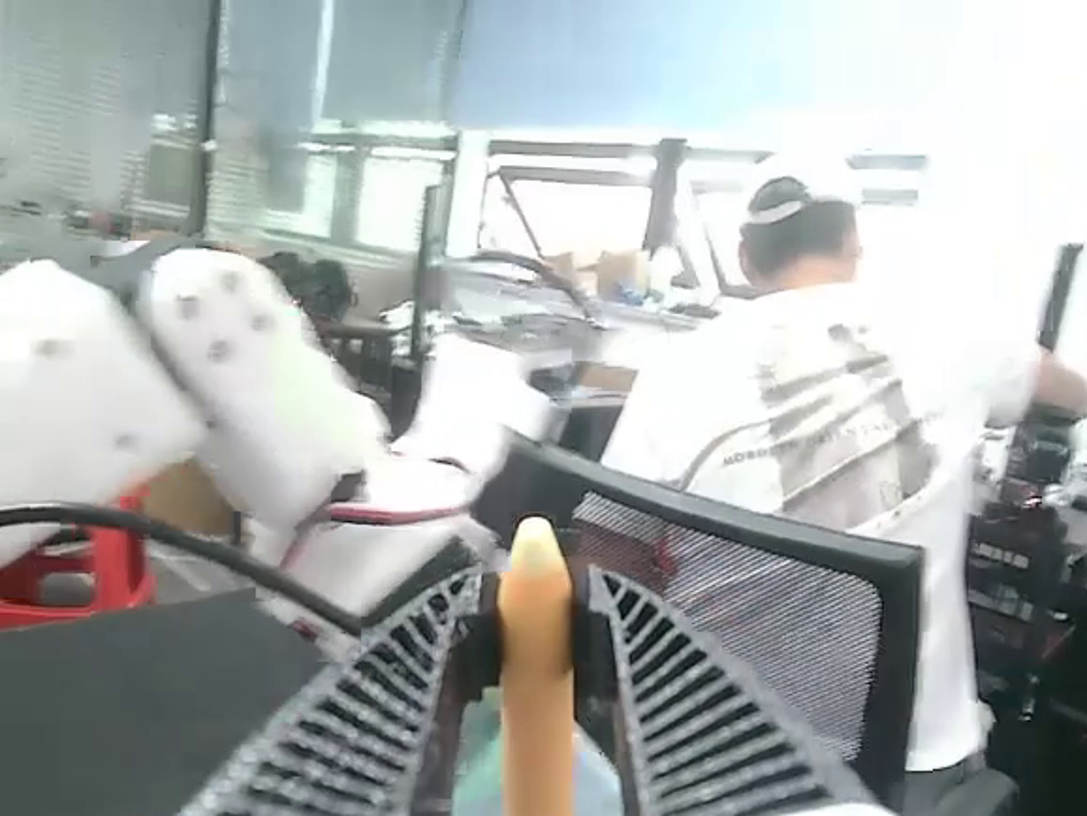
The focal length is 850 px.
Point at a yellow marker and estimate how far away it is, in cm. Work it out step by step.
Pixel: (536, 587)
Edge pixels: (503, 710), (572, 709)
Apparent span = √((572 - 503)² + (710 - 709)²) = 69 px
Actual span ≈ 1.1 cm
Depth = focal length · actual span / apparent span = 850 · 1.1 / 69 = 13.6 cm
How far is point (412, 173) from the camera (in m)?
3.604
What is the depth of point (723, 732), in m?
0.093
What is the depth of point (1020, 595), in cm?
135.4
